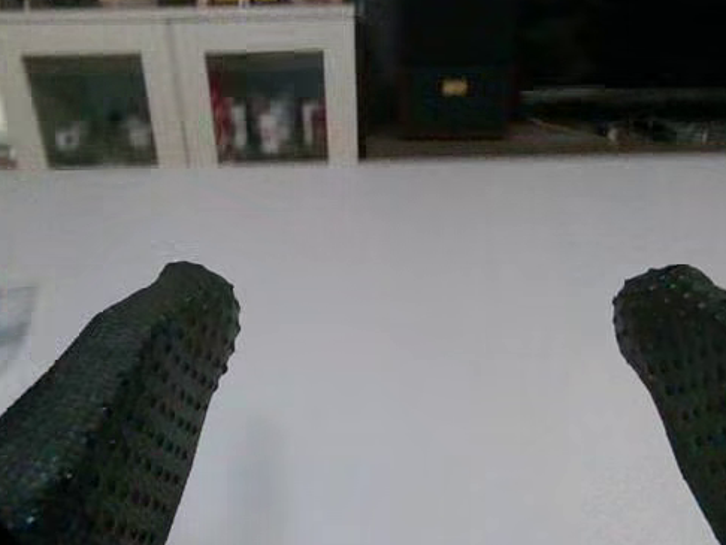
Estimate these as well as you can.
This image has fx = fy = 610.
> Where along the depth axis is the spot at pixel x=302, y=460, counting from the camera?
Depth: 27.7 centimeters.
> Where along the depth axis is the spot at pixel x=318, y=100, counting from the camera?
Depth: 119.4 centimeters.
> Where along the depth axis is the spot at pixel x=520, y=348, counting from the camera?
Depth: 35.3 centimeters.
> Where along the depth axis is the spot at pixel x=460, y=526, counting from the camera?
Depth: 24.0 centimeters.
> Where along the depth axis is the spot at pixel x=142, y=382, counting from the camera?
Depth: 7.4 centimeters.
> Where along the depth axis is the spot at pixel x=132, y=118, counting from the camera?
Depth: 122.4 centimeters.
